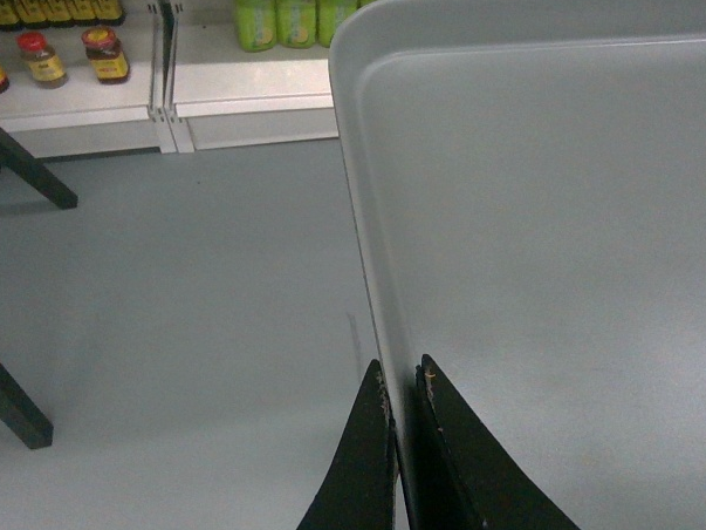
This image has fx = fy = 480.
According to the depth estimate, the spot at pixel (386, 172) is 135 millimetres from the camera.
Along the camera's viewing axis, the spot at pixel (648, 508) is 91 millimetres out.
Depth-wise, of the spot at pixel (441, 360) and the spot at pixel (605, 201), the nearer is the spot at pixel (441, 360).
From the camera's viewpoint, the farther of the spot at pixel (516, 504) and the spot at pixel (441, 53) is the spot at pixel (441, 53).
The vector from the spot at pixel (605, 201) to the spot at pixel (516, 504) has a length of 99 millimetres.
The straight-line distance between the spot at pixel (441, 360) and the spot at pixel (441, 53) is 111 millimetres.
